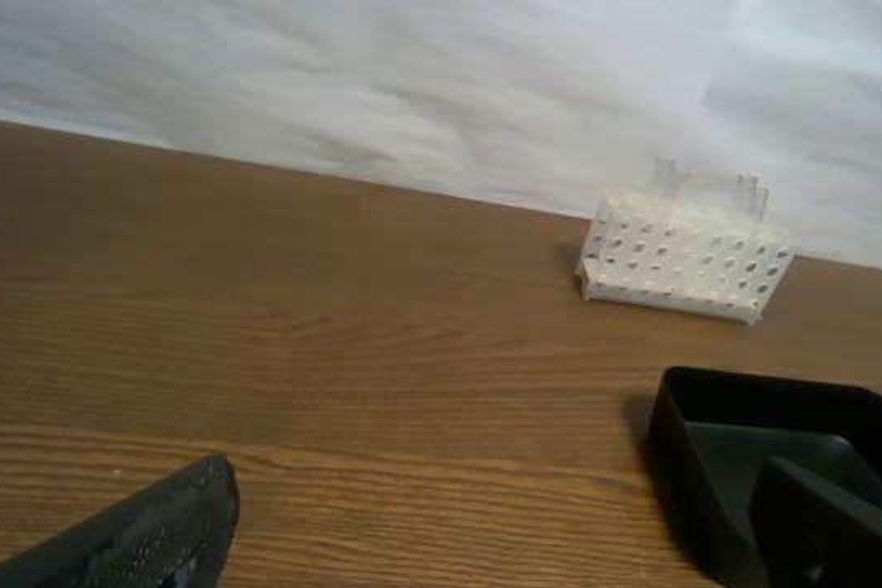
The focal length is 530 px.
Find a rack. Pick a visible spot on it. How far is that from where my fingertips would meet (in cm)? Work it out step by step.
Where the fingertips would meet: pixel (491, 491), depth ≈ 9.6 cm
Rack: pixel (685, 263), depth ≈ 48.1 cm
Ahead = object depth − fingertip depth = 48.1 − 9.6 = 38.5 cm
Right of the fingertips ≈ 17.8 cm
Down from the fingertips ≈ -6.5 cm
Total distance = √(ahead² + right² + down²) = √(38.5² + 17.8² + (-6.5)²) = 42.9 cm
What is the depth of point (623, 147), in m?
0.61
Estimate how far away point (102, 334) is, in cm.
33.2
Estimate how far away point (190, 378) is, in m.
0.32
